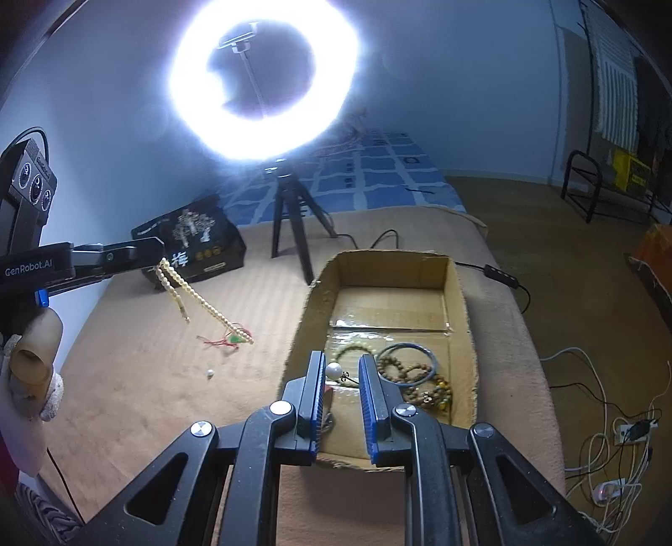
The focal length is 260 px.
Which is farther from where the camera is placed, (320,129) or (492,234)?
(492,234)

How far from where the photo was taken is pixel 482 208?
116.2cm

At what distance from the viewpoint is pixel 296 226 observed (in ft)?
1.312

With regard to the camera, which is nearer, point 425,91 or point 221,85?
point 221,85

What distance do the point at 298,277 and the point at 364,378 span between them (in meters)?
0.354

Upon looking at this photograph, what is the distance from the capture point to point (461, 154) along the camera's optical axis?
54.39 inches

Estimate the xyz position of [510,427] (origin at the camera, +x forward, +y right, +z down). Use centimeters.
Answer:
(20.9, 19.0, 14.9)

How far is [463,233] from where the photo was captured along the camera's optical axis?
18.49 inches

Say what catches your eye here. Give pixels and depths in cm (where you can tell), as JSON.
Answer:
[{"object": "blue bangle", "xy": [433, 359]}, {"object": "white pearl", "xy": [335, 371], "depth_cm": 13.7}]

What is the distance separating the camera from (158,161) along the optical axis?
74.3 cm

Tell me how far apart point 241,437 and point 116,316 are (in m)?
0.637

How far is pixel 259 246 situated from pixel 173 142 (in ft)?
2.636

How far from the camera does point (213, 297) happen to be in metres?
0.440

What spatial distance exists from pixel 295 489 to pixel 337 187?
2.467 ft

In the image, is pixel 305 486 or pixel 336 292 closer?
pixel 305 486

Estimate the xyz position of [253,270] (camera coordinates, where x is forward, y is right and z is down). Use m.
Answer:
(0.478, -0.161, -0.041)

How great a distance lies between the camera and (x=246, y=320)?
387 millimetres

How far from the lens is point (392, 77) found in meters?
1.087
